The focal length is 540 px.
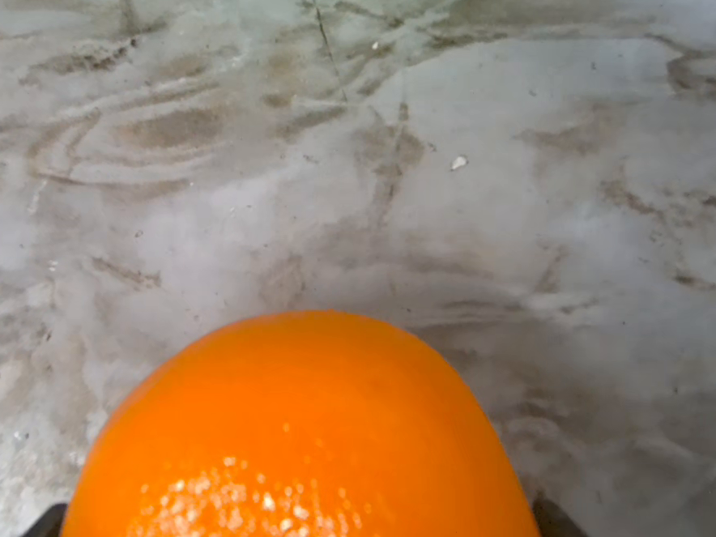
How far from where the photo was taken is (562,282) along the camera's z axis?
5.21 inches

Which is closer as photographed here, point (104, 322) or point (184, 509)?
point (184, 509)

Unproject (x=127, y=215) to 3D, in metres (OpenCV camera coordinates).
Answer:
(-0.058, -0.013, 0.132)

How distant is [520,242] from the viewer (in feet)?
0.438

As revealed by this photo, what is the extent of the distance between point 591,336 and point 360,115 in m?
0.073

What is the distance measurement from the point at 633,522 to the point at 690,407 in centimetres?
2.6

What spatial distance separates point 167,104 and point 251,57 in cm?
2.5

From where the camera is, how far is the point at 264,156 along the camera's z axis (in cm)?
13.5

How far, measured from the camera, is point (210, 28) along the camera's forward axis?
14.0 centimetres

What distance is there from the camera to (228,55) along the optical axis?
13.9 centimetres

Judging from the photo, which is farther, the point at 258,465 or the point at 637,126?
the point at 637,126

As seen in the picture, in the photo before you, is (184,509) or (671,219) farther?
(671,219)

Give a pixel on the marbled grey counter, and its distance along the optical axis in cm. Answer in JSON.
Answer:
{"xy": [125, 117], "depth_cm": 13.6}

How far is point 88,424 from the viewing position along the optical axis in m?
0.124

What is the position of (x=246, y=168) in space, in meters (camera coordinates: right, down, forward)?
(-0.029, -0.024, 0.134)

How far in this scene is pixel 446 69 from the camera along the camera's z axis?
0.140 m

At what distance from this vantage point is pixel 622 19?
14.3cm

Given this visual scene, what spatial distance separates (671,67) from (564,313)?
0.065m
